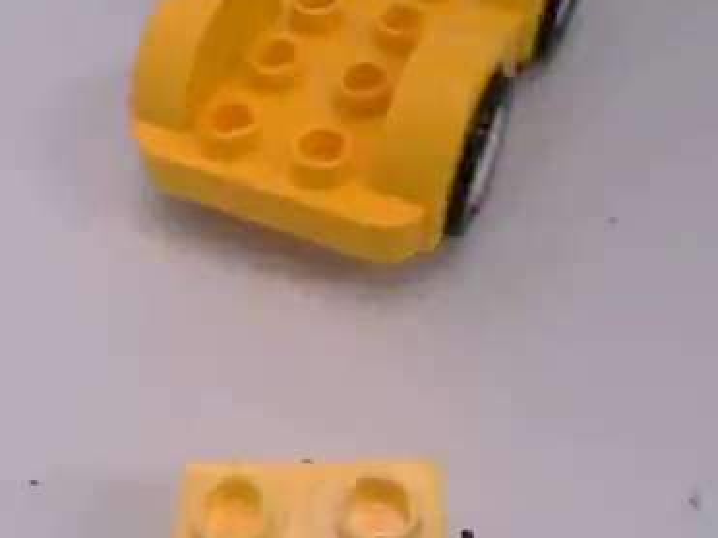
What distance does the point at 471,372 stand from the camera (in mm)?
120

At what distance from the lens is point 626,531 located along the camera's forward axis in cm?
10.5

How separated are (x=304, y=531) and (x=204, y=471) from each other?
14mm

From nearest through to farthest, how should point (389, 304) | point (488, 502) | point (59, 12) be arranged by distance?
point (488, 502)
point (389, 304)
point (59, 12)

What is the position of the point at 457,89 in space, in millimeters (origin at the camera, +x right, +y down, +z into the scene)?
(14, -25, 111)

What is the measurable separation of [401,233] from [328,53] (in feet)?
0.127

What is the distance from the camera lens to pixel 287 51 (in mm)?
132

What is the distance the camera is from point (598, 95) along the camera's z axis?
0.157 metres

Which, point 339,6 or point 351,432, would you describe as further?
point 339,6

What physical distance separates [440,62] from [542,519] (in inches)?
2.65

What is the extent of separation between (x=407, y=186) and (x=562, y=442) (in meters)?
0.045

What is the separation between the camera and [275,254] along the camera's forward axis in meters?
0.135

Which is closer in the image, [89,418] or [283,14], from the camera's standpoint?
[89,418]

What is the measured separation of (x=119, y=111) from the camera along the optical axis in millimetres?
157

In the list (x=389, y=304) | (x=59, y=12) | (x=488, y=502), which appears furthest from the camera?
(x=59, y=12)

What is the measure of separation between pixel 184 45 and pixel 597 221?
0.251ft

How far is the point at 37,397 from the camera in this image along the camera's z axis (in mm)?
118

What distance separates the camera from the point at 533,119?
15.3cm

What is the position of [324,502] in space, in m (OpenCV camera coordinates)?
(-0.004, 0.028, 0.088)

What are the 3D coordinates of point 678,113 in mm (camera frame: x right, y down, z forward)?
(62, -30, 154)

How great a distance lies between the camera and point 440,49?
115 millimetres

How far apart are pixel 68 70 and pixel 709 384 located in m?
0.140
